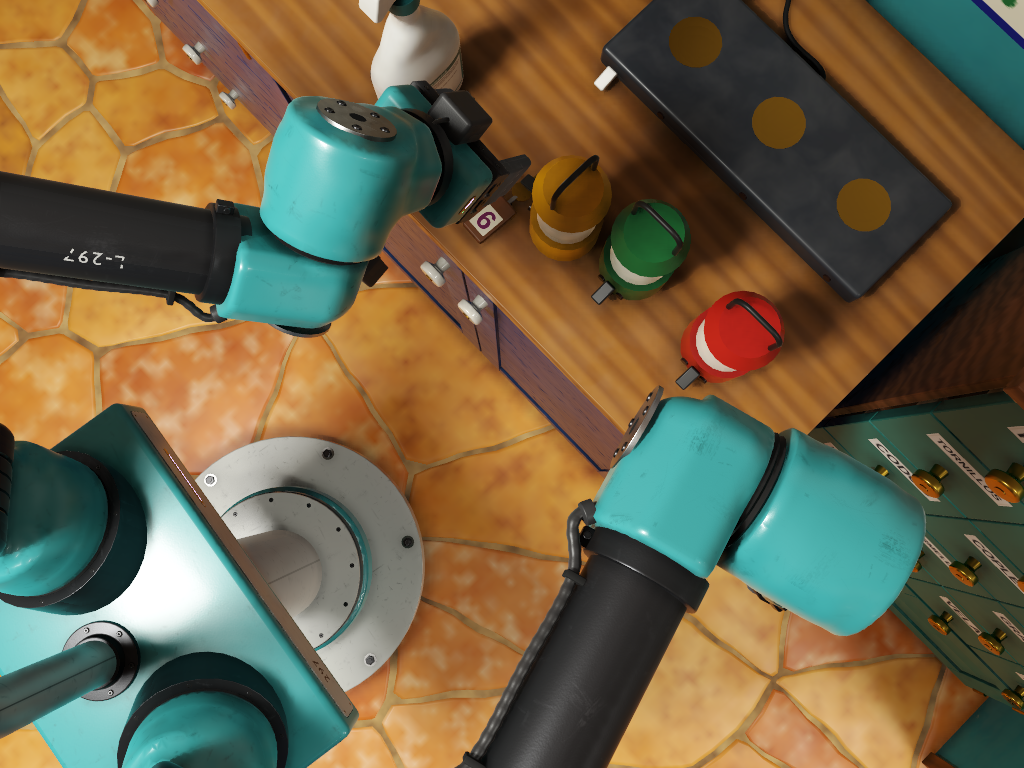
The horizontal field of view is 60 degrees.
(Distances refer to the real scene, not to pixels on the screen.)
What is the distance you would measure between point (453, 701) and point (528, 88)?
4.202ft

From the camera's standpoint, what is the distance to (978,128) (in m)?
1.014

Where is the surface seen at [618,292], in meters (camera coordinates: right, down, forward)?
(0.118, -0.101, 0.976)

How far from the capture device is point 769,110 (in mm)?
979

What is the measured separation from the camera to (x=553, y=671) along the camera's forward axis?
1.347ft

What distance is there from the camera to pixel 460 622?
182.9 cm

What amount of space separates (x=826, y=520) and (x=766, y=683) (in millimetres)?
1555

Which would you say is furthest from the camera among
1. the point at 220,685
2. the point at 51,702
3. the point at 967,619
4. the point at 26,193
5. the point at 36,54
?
the point at 36,54

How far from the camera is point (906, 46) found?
3.358ft

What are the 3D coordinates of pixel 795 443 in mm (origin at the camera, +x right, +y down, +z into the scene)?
(140, 29, 435)

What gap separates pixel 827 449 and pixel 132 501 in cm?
83.5

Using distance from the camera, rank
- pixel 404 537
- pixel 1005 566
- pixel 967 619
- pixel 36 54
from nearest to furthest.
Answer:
1. pixel 1005 566
2. pixel 967 619
3. pixel 404 537
4. pixel 36 54

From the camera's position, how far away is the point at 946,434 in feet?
3.089

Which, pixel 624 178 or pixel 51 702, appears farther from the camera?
pixel 624 178

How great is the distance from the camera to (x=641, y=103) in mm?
1016

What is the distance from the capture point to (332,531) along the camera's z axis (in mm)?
1708

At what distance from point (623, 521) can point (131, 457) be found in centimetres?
79.7

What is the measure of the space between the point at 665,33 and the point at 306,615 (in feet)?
4.041

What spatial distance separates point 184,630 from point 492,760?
0.726m

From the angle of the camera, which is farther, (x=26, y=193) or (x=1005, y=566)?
(x=1005, y=566)

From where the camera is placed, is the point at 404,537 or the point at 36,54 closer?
the point at 404,537

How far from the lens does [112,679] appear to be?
99.5cm

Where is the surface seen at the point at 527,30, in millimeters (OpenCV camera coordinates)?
(18, -410, 1024)
